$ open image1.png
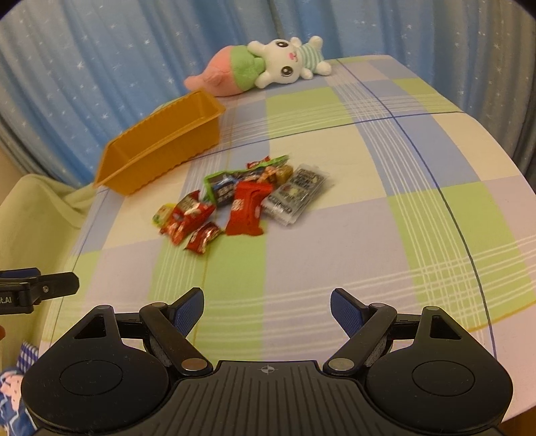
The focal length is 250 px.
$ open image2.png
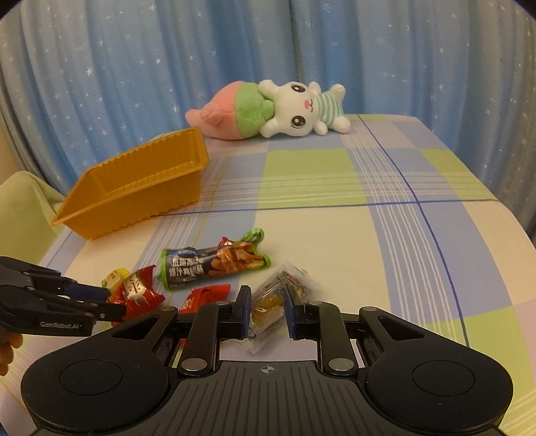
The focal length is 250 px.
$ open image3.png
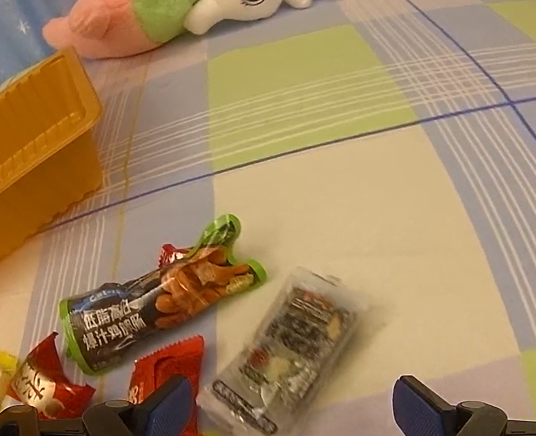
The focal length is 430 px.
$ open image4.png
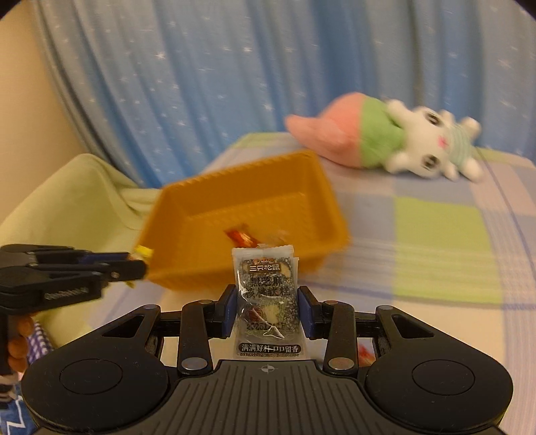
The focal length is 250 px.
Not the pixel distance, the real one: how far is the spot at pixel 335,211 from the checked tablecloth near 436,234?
Close to 161 mm.
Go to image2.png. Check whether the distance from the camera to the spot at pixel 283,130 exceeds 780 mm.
no
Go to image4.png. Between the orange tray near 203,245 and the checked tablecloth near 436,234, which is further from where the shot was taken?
The orange tray is further away.
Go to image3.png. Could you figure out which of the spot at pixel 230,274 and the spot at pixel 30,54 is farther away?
The spot at pixel 30,54 is farther.
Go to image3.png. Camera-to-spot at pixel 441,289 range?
The camera is 209 mm from the spot at pixel 441,289.
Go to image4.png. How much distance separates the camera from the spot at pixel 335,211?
274 mm or so.
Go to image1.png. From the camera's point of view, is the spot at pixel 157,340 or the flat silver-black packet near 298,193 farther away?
Looks like the flat silver-black packet near 298,193.
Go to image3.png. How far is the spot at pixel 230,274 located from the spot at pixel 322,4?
Estimated: 370 mm.
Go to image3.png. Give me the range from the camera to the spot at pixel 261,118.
339 mm from the camera.
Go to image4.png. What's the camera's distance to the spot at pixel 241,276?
I'd estimate 145 mm.
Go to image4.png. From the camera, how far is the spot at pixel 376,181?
402 mm from the camera.
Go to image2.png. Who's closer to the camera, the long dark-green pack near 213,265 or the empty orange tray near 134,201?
Should be the long dark-green pack.
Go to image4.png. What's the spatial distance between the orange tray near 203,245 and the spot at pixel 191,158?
Estimated: 642 mm.
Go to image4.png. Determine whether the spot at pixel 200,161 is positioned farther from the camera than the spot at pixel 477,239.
yes
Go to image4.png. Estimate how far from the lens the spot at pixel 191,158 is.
I'd say 915 mm.
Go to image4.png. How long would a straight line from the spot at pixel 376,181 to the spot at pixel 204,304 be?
Around 392 mm, point to point.
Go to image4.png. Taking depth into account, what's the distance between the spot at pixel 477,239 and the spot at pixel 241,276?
~334 mm
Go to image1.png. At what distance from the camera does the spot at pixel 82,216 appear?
It's about 1070 mm away.
